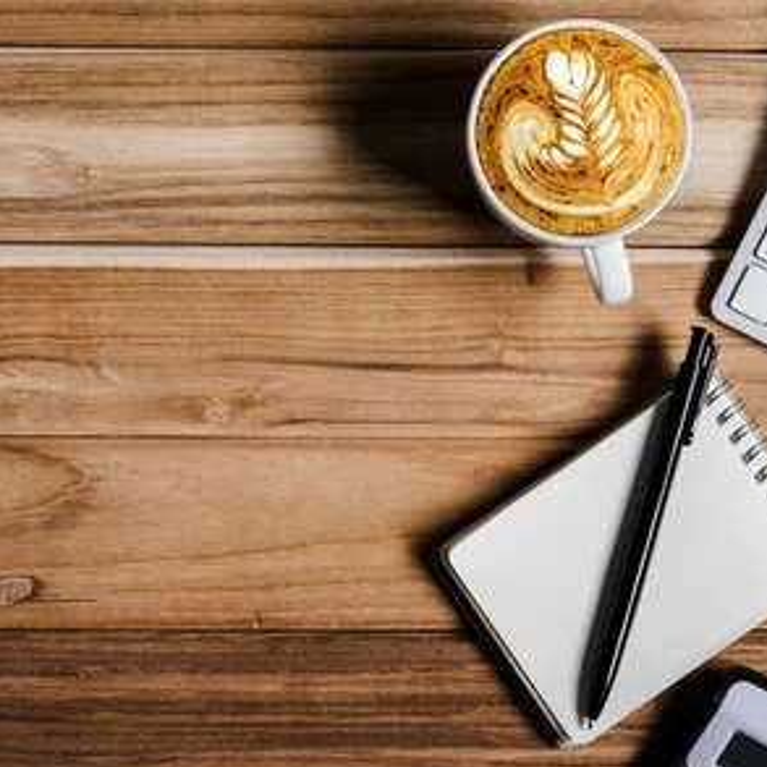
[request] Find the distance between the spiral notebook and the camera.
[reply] 0.787 m
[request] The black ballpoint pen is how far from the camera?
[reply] 0.776 m
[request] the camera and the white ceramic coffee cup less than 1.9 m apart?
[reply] yes
